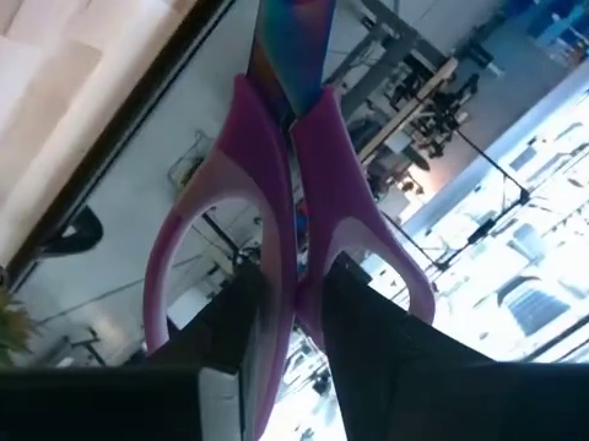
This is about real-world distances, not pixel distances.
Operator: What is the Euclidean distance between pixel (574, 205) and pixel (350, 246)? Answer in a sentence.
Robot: The real-world distance between pixel (574, 205) and pixel (350, 246) is approximately 384.1 centimeters.
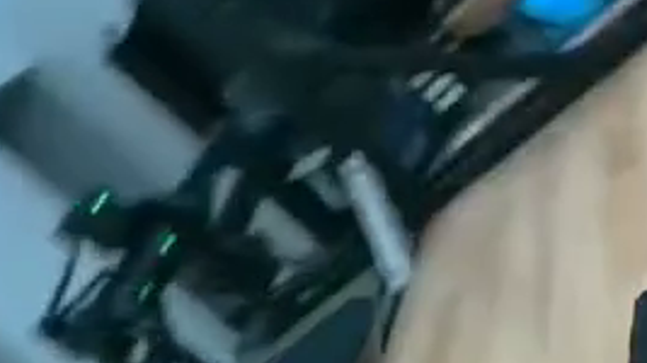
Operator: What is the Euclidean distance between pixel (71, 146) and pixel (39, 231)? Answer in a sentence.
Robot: The real-world distance between pixel (71, 146) and pixel (39, 231) is approximately 67.3 centimeters.
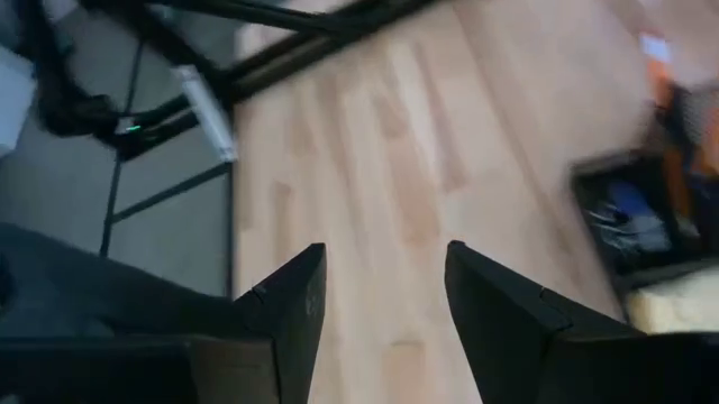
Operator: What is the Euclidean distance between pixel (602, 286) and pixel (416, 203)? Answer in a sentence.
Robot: The real-world distance between pixel (602, 286) and pixel (416, 203) is approximately 19.3 centimeters.
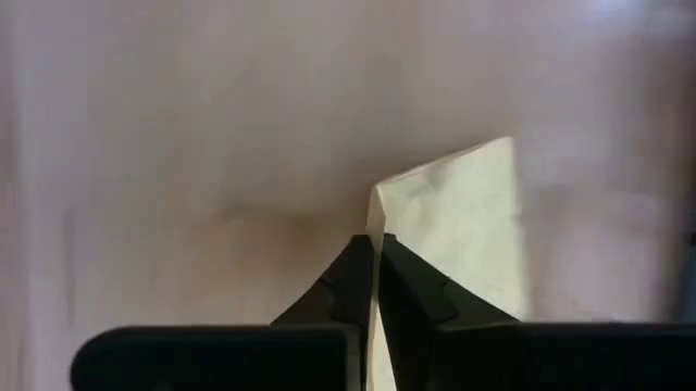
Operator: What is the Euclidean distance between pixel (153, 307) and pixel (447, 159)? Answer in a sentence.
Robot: The real-world distance between pixel (153, 307) and pixel (447, 159) is approximately 11.4 centimeters.
